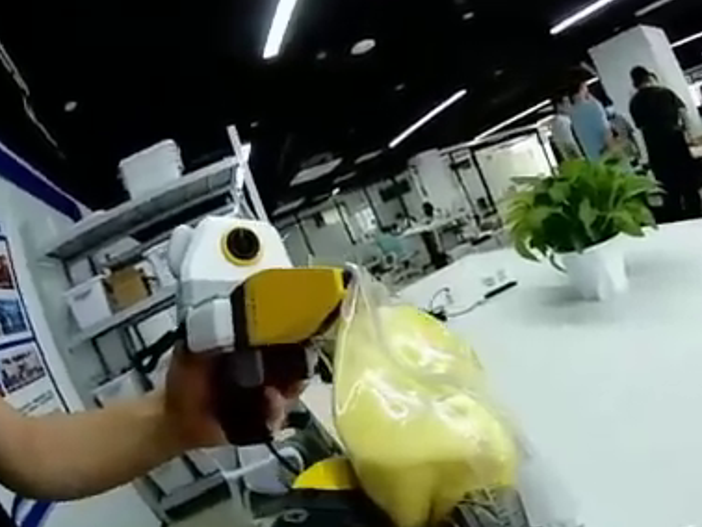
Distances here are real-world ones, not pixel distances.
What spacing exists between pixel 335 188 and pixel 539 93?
3.342 m

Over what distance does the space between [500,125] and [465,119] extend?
21.04 inches

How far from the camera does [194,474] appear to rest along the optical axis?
2050 millimetres

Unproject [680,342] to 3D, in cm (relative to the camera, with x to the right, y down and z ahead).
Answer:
(49.4, 11.9, 43.0)

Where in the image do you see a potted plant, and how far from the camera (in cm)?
[576, 210], 69.1 cm

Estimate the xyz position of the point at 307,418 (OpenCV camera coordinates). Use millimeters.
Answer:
(-154, 496, 1195)

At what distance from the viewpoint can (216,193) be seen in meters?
2.580

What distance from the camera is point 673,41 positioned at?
3.713 metres

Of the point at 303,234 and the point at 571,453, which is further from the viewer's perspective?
the point at 303,234

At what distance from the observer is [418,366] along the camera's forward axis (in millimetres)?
96

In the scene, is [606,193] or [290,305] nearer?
[290,305]

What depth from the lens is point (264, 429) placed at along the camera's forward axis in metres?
0.233

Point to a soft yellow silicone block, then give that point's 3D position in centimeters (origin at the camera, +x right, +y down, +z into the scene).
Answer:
[415, 420], at (1.4, 3.6, 8.3)

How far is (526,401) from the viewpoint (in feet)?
1.746

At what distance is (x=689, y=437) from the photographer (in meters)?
0.272

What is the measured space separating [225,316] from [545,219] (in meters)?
0.751

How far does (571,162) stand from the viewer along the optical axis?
2.270 feet

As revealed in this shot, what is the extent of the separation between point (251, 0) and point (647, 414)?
2.971 m

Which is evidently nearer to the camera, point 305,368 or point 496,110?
point 305,368
